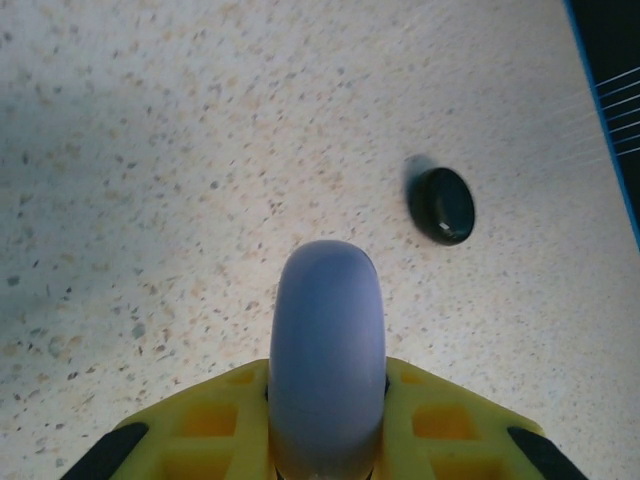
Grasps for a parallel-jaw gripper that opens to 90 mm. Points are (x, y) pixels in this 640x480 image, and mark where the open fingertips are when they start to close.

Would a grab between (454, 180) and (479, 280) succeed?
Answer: No

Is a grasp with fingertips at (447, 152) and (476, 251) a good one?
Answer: No

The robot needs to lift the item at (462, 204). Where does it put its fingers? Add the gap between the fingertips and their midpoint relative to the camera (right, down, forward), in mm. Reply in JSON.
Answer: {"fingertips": [[419, 156], [449, 263]], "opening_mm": 70, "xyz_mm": [72, -19, 245]}

